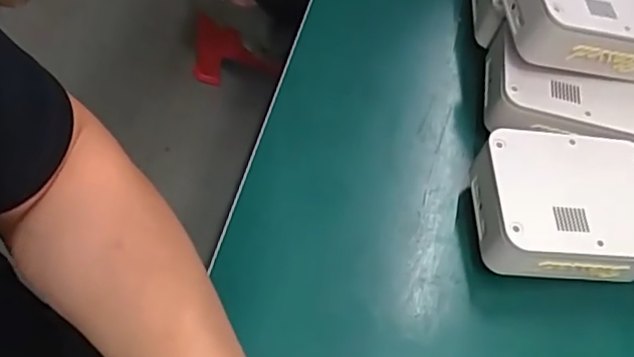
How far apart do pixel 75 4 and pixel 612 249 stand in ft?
4.952

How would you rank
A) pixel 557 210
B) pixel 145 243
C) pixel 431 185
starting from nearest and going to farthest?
pixel 145 243 < pixel 557 210 < pixel 431 185

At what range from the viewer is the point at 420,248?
457 mm

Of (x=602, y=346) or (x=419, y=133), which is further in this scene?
(x=419, y=133)

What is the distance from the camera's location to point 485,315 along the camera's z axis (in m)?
0.438

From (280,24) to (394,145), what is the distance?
68.5cm

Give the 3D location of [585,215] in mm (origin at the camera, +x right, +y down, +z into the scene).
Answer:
(186, 26, 417)

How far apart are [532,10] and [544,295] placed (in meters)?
0.208

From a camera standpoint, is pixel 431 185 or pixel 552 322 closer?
pixel 552 322

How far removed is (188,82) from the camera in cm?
151.3

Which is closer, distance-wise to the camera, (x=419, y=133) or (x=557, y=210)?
(x=557, y=210)

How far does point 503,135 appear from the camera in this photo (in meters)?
0.444

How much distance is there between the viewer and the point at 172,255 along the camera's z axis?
1.158 ft

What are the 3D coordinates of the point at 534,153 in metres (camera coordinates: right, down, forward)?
(0.157, -0.018, 0.436)

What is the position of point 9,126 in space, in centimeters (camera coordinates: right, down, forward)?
(-15.6, -2.6, 31.4)

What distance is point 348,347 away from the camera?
0.417 m

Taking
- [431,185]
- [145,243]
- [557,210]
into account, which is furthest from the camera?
[431,185]

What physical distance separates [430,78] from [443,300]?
228 millimetres

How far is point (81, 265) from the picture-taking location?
0.351 metres

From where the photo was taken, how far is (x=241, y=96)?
1419 millimetres

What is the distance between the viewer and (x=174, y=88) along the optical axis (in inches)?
60.84

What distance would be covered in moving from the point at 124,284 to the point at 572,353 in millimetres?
307

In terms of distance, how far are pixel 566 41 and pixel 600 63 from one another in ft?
0.140
